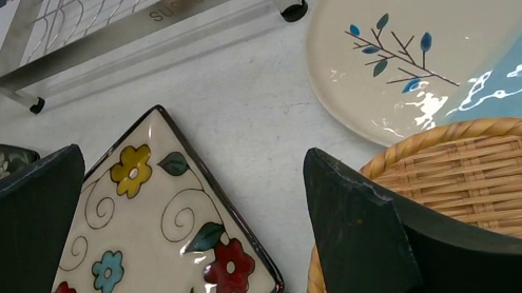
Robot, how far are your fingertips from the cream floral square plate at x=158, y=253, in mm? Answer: 194 mm.
